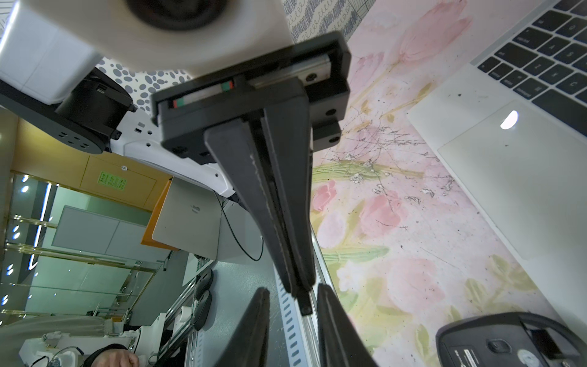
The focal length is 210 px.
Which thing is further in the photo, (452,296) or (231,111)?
(452,296)

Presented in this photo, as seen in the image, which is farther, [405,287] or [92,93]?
[92,93]

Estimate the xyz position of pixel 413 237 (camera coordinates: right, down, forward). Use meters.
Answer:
(0.156, 0.069, 0.262)

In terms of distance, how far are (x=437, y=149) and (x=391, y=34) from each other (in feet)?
0.969

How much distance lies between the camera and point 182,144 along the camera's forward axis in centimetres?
10.1

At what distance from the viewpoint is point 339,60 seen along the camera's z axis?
10.2 centimetres

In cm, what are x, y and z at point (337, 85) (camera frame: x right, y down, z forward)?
(2.5, -4.7, 10.9)

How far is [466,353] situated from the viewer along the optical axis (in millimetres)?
172

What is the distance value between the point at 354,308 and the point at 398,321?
0.201 feet

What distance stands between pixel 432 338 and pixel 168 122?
296mm

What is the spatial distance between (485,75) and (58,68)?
48.0 centimetres

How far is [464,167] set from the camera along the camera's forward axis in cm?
23.7

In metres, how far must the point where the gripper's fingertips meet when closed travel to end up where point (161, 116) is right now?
0.101

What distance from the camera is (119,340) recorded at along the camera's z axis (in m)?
0.756

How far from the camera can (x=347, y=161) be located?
399mm

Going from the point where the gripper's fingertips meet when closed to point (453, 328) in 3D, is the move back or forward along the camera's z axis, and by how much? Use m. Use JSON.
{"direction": "forward", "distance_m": 0.089}

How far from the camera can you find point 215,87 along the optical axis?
98 mm

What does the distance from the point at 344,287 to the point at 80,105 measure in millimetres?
436

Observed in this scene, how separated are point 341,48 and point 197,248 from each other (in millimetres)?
727

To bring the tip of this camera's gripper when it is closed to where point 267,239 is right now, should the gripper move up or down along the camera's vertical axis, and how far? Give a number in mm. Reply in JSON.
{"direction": "up", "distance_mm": 26}

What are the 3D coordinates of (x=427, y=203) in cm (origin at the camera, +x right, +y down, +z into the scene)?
(17.5, 2.9, 26.3)

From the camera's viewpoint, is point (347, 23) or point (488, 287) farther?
point (347, 23)

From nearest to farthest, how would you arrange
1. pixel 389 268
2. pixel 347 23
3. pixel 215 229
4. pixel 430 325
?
pixel 430 325
pixel 389 268
pixel 347 23
pixel 215 229

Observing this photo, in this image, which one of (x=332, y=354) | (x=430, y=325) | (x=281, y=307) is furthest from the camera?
(x=281, y=307)

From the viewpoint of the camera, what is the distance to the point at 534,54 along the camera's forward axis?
8.79 inches

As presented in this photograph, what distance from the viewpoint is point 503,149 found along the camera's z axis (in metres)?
0.216

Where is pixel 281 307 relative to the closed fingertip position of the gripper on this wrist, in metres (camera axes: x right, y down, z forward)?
(-0.018, 0.178, 0.298)
